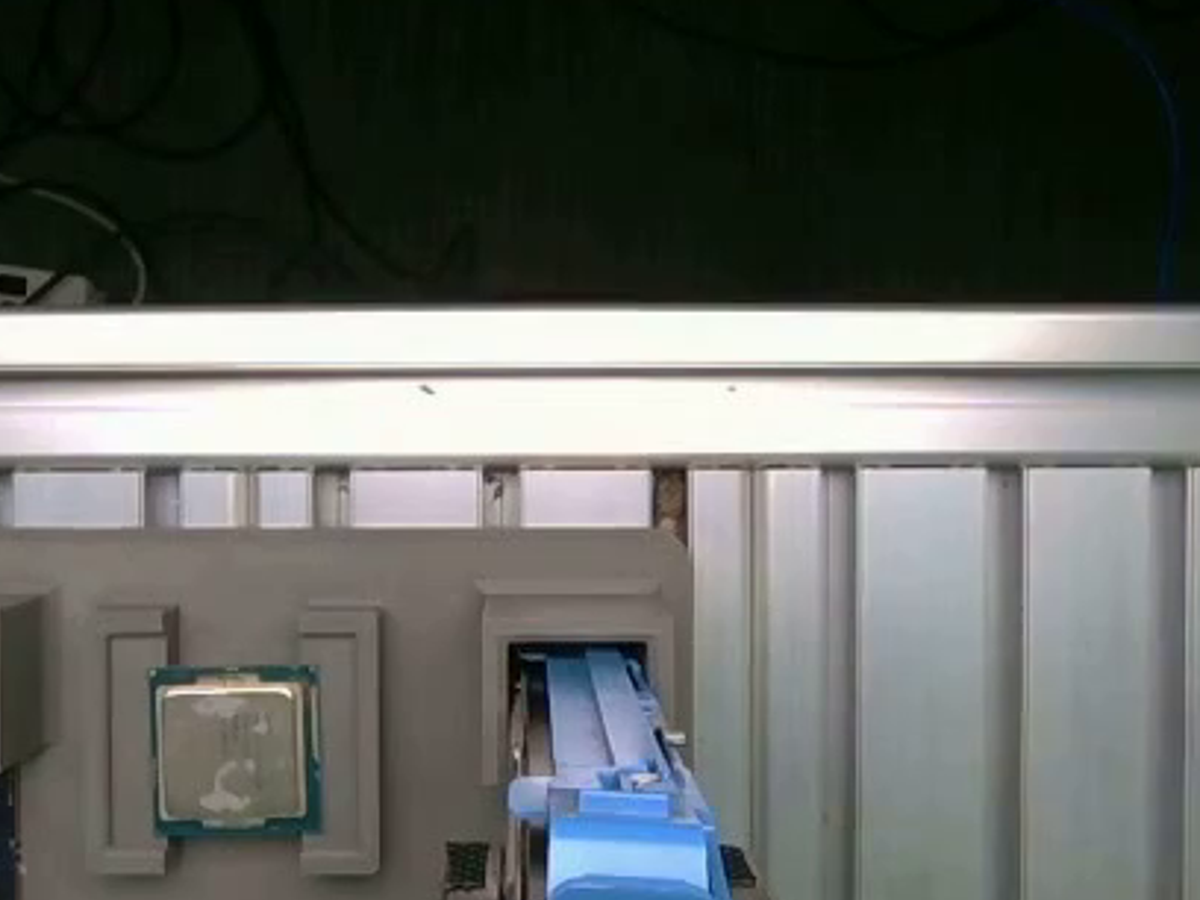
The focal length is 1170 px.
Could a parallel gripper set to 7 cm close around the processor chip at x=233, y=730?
yes

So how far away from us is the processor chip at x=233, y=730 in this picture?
25.5 cm

